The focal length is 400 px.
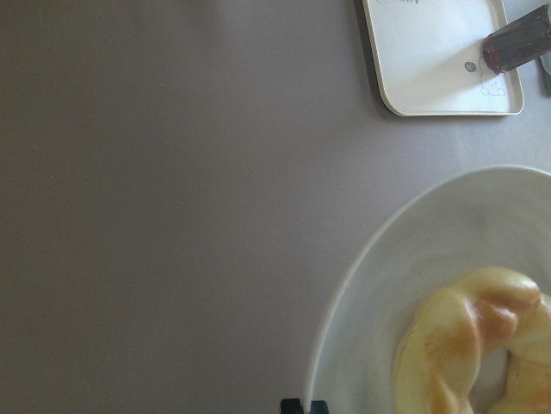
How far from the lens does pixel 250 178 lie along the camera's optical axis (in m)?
0.411

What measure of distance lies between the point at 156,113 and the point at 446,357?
311mm

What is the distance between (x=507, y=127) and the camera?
63.2 centimetres

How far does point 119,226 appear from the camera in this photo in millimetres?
346

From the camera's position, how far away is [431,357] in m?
0.195

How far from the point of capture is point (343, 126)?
0.477m

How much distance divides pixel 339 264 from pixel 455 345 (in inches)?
10.02

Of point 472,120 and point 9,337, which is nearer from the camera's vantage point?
point 9,337

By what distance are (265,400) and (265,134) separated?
26.7 cm

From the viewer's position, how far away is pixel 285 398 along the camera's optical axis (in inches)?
15.60

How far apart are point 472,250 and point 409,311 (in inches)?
1.90

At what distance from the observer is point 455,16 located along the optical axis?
1.983 ft

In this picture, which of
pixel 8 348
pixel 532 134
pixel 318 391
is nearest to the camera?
pixel 318 391

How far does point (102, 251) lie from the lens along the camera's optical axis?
1.108 ft

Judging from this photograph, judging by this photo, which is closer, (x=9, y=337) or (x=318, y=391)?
(x=318, y=391)

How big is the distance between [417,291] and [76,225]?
27.1 cm

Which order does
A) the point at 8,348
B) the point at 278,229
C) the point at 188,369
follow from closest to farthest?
1. the point at 8,348
2. the point at 188,369
3. the point at 278,229

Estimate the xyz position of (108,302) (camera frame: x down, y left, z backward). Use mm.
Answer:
(78, 140, -335)

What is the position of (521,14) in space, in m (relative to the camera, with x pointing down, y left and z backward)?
(-0.342, -0.431, -0.698)

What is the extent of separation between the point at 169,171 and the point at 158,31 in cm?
13.8

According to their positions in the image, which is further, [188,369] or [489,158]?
[489,158]

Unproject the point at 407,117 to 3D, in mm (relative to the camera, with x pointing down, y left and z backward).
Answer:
(-121, -174, -530)

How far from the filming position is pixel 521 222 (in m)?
0.215
